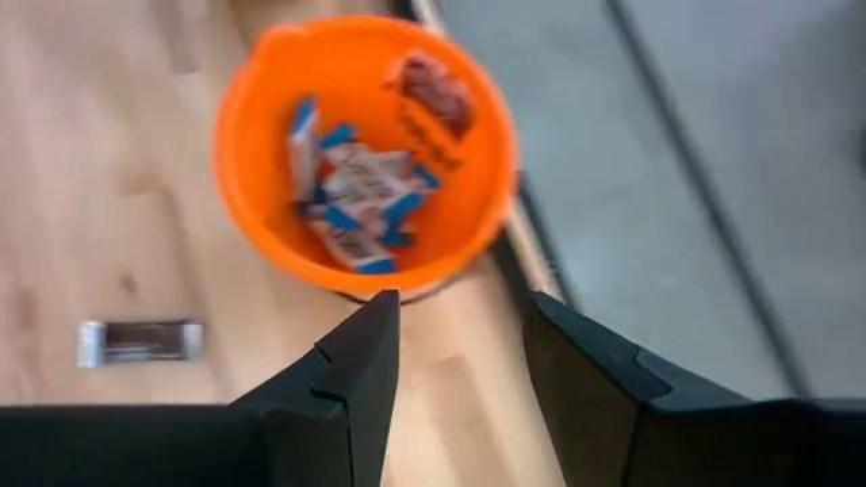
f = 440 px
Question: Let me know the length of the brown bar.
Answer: Best guess, 8.7cm.

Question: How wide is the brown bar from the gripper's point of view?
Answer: Around 2.9cm across.

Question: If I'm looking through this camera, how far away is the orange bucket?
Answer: I'd say 27.0cm.

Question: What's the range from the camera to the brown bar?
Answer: Maybe 31.7cm.

